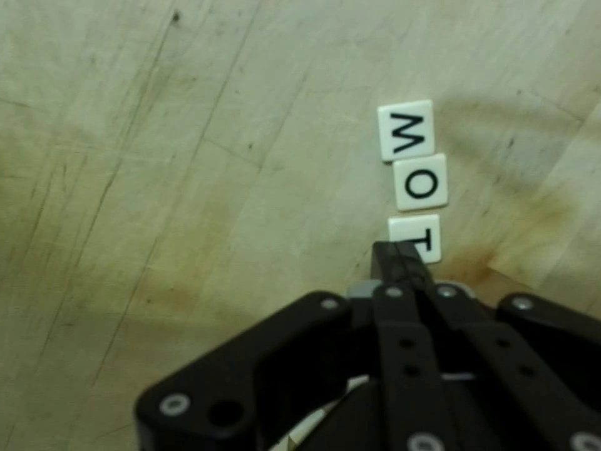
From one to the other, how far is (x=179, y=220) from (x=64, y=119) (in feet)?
0.169

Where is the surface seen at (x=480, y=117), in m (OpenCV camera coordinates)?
(0.063, -0.038, 0.159)

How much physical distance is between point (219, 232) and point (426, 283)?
78 millimetres

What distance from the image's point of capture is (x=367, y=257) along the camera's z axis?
0.175m

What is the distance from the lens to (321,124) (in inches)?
6.30

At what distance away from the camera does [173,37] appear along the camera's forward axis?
152 mm

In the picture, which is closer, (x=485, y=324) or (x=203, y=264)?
(x=485, y=324)

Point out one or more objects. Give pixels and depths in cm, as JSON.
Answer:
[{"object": "M-or-W tile", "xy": [407, 131], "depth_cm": 15.9}]

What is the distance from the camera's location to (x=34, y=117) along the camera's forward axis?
0.526 ft

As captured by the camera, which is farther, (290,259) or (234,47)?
(290,259)

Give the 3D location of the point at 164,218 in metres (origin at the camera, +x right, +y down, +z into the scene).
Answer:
(-0.050, -0.003, 0.171)

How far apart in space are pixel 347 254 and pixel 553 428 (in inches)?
4.26

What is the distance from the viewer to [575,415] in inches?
2.88

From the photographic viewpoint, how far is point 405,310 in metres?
0.118

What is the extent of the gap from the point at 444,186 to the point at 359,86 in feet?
0.154

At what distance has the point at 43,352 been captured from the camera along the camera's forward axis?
0.189 m

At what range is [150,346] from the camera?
18.8 cm

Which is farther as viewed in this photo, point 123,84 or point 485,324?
point 123,84
